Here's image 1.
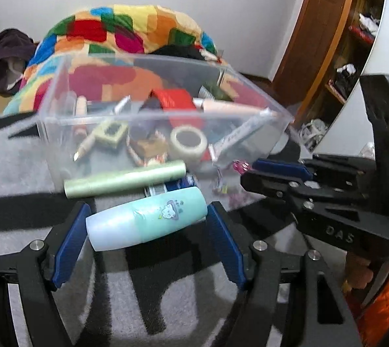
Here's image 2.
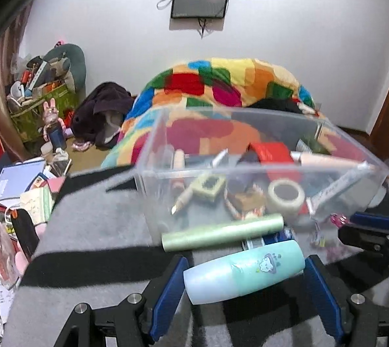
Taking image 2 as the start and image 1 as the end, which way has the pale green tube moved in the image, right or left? left
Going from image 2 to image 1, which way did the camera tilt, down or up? down
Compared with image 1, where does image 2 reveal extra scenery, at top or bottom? top
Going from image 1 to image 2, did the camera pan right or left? left
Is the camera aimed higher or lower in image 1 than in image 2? lower
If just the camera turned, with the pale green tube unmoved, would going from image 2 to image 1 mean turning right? yes
